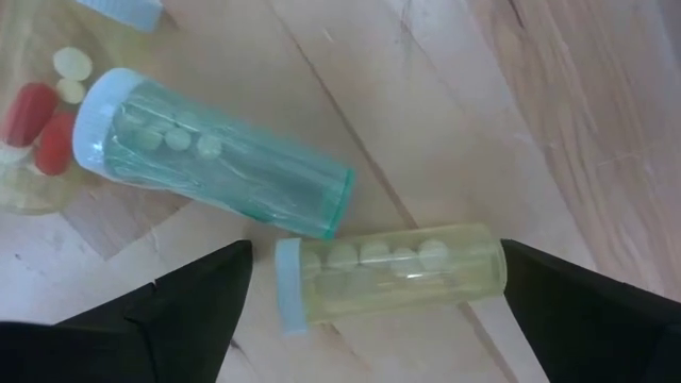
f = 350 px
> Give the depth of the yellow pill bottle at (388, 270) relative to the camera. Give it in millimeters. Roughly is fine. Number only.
104
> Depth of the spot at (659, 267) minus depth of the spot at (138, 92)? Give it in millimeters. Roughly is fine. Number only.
40
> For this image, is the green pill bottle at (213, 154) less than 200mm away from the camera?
yes
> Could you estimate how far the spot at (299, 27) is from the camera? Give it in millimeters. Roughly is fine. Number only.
92
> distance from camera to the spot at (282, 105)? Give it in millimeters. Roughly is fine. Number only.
98
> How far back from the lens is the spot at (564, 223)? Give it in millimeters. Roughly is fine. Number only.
113
